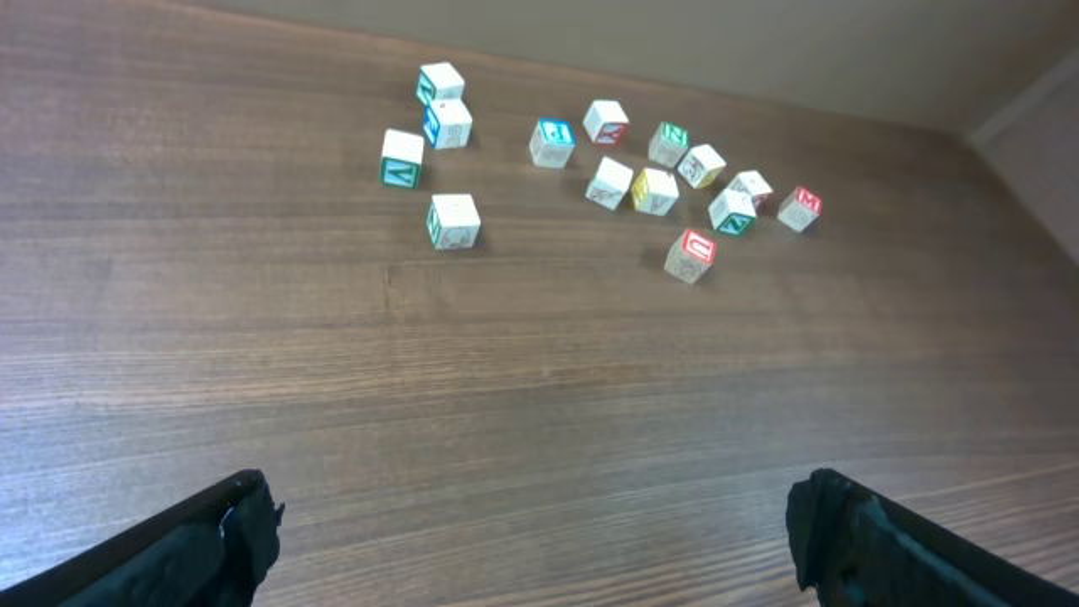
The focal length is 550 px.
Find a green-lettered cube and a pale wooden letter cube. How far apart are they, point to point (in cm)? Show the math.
Green-lettered cube: pixel (402, 144), depth: about 41.9 cm
Pale wooden letter cube: pixel (692, 255), depth: about 46.0 cm
Gap across the image: about 24.7 cm
Depth gap = 46.0 - 41.9 = 4.1 cm
Straight-line distance = sqrt(gap across the image^2 + depth gap^2) = sqrt(24.7^2 + 4.1^2) = 25.0 cm
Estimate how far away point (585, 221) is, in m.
0.48
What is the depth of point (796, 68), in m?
0.69
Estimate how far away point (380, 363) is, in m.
0.35
